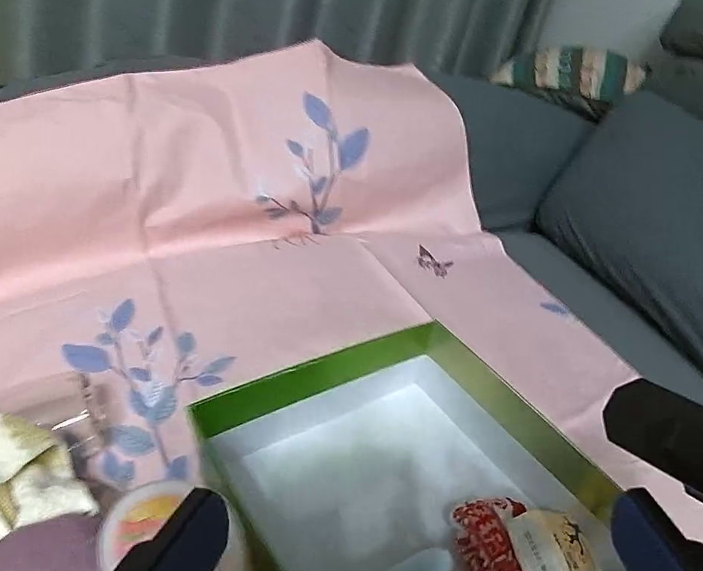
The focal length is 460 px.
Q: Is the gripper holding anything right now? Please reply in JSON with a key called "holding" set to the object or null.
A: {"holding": null}
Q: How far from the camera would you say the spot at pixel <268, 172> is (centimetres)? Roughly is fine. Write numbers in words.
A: fifty-four centimetres
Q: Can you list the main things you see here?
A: Sofa, printed cloth, open box, wrapped packets, round container, striped cushion, curtain
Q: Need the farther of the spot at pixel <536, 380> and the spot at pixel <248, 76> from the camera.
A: the spot at pixel <248, 76>
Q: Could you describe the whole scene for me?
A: A pink cloth printed with blue leafy sprigs and a butterfly is spread over a dark grey sofa. On it sits an open box with a green rim and pale inside, holding a few items including a red and cream packet, with more items at the lower left. A striped cushion and a grey-green curtain are in the background.
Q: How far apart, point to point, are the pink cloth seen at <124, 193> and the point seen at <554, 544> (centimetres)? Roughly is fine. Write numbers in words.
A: fifty-three centimetres
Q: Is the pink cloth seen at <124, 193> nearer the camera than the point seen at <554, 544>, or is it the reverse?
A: the point seen at <554, 544>
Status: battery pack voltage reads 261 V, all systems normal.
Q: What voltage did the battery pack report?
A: 261 V
